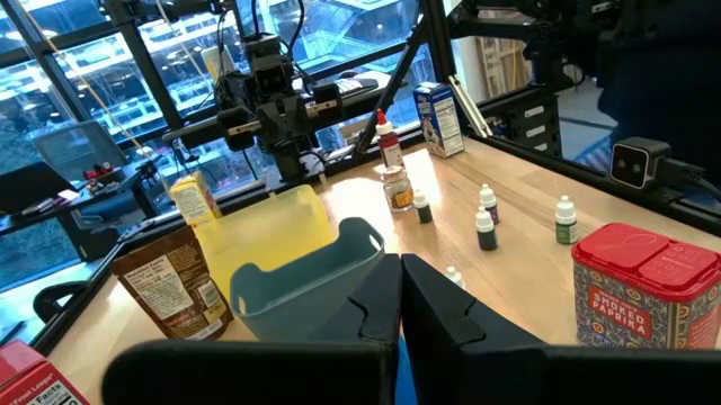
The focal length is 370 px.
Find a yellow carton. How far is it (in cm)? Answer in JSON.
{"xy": [192, 196], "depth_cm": 55.2}
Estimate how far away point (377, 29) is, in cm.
319.9
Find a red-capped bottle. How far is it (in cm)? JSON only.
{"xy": [389, 144], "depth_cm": 62.3}
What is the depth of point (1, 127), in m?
2.677
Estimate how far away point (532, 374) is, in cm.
3.7
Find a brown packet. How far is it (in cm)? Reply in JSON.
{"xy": [161, 271], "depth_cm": 35.9}
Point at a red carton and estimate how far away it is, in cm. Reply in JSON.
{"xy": [647, 276], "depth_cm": 19.6}
